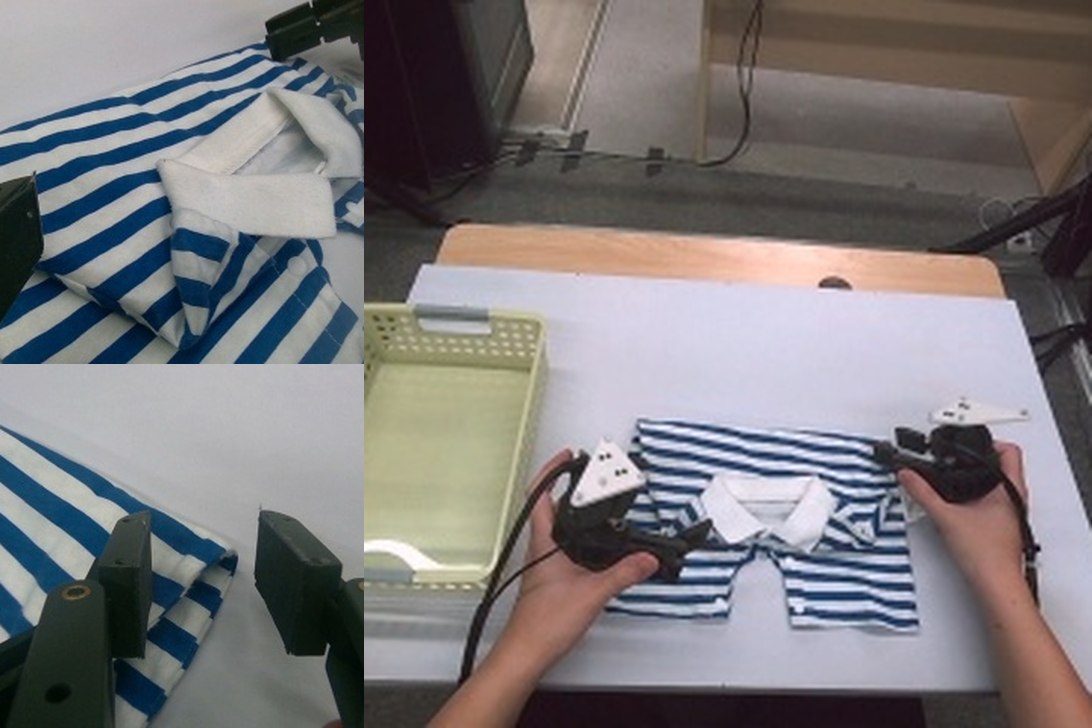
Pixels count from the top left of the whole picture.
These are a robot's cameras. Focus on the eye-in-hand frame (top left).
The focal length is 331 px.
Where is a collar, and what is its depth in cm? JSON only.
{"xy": [256, 199], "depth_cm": 17.3}
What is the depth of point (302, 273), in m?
0.160
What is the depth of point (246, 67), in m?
0.281
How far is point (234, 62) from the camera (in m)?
0.283
